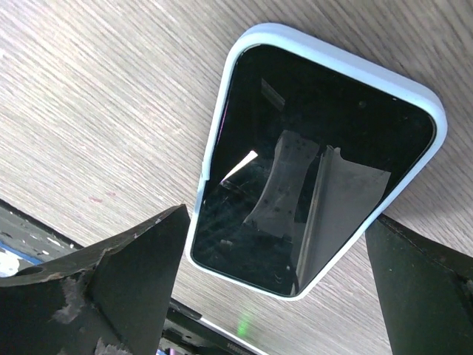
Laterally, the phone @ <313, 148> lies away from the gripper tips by 15 mm right.
